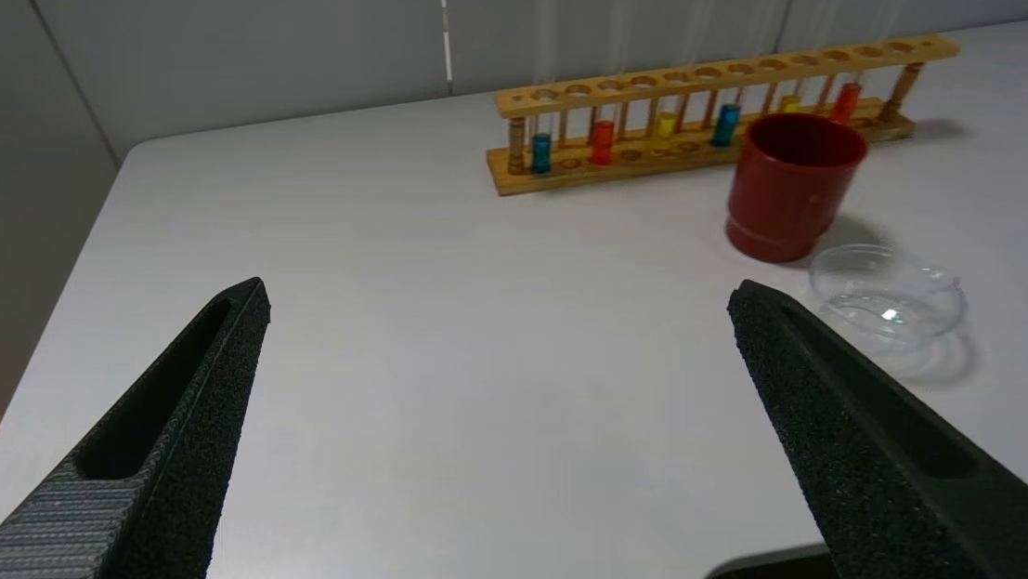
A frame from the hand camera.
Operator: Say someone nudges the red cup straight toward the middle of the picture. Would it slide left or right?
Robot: left
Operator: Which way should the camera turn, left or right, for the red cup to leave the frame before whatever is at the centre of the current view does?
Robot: left
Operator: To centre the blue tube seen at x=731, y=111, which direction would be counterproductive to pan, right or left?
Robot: left
